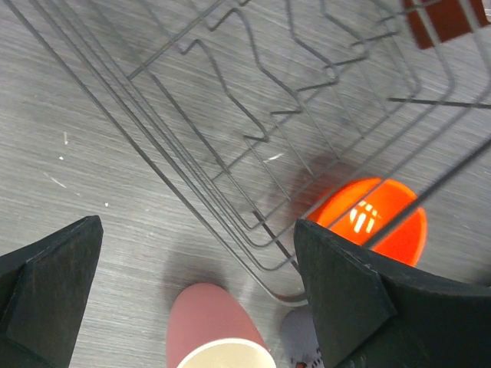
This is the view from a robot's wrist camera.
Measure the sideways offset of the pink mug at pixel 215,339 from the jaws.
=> 1.2 cm to the right.
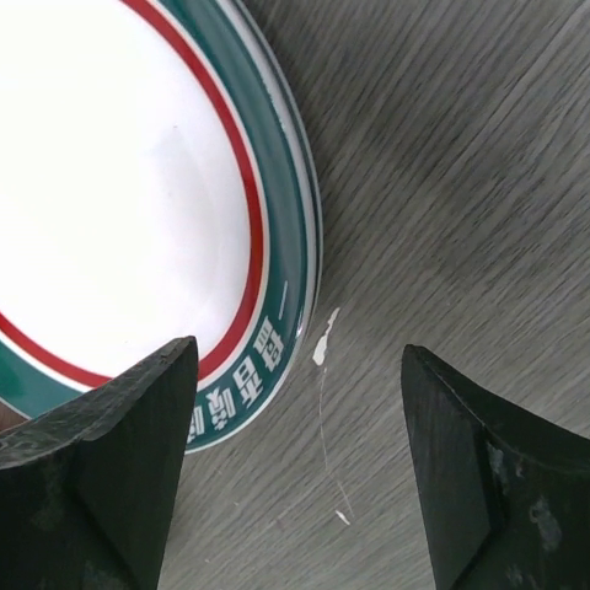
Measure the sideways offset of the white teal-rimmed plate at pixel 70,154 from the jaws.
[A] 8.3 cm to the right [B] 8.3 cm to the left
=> B
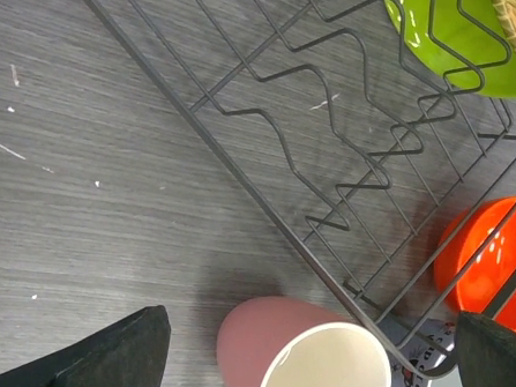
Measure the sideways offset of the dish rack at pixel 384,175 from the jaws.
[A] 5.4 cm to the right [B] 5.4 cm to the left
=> A
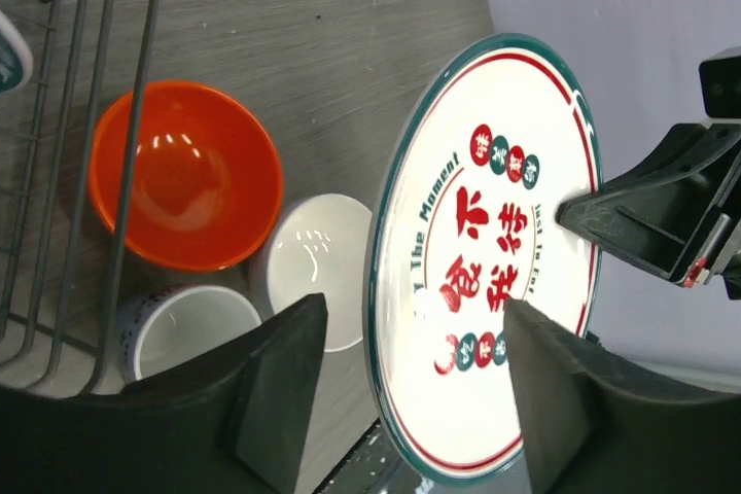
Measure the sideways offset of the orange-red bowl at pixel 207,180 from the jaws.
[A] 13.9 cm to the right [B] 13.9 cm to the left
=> B
